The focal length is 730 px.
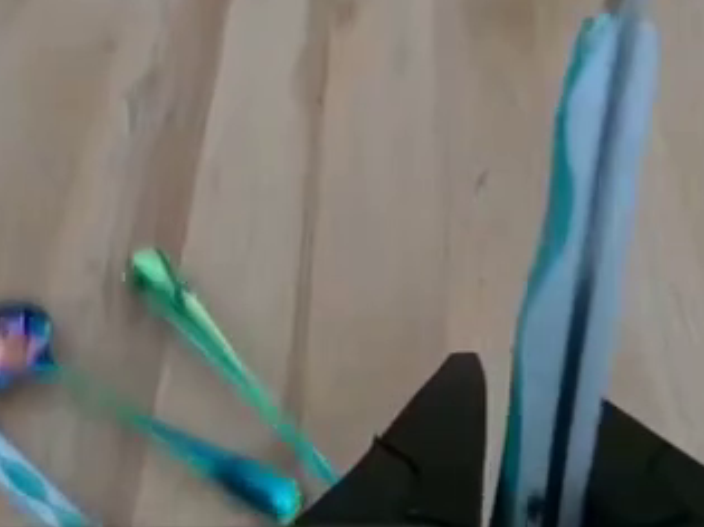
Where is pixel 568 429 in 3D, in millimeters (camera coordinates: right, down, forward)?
(23, 18, 76)

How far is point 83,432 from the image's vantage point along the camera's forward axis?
0.234 m

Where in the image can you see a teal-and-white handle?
[584, 188]

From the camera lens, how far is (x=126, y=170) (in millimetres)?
290

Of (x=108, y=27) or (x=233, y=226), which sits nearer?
(x=233, y=226)

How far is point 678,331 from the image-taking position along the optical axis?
9.41 inches

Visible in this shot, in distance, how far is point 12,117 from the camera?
12.14 inches

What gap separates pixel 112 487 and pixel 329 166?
5.40 inches

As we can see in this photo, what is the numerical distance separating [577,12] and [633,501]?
1.023ft

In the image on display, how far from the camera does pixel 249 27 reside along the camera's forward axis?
1.089 feet

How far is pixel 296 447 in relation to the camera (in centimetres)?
22.6

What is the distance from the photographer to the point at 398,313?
0.818 ft

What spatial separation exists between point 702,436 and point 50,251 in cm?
23.2

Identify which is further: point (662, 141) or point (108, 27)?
point (108, 27)

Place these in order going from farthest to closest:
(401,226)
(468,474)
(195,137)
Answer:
(195,137), (401,226), (468,474)

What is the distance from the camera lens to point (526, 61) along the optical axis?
12.31 inches

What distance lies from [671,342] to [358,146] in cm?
14.0

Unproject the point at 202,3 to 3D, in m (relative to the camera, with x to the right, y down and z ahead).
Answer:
(-0.069, -0.121, 0.343)
